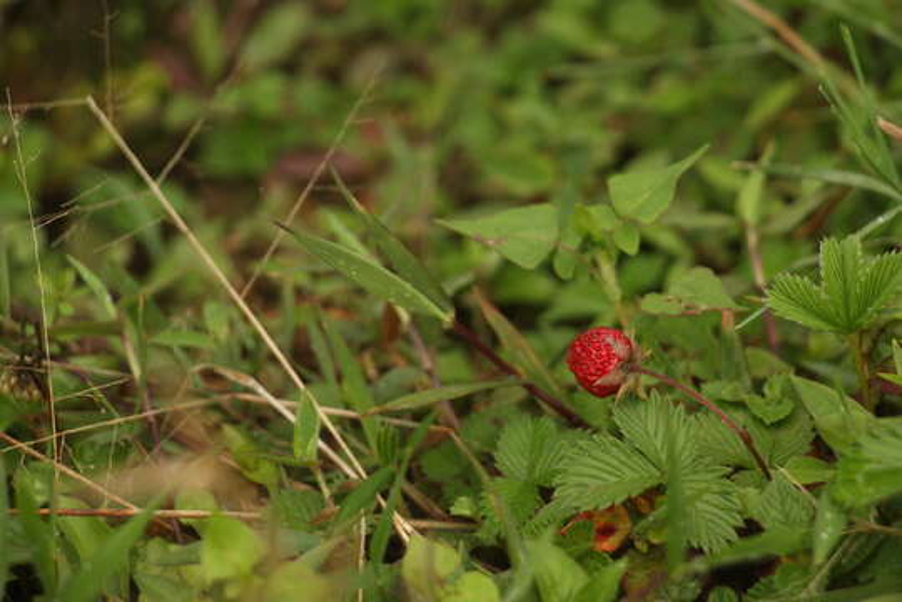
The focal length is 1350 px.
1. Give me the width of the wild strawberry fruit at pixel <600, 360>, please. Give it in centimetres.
My estimate is 1.2 centimetres.
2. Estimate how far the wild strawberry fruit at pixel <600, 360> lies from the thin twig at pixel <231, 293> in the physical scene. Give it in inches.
Estimated: 2.9 inches.
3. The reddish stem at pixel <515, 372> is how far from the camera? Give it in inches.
I'd estimate 10.6 inches.
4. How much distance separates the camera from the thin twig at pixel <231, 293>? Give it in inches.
Depth: 10.1 inches.
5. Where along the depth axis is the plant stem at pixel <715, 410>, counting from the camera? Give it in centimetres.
I'd say 23.6 centimetres.
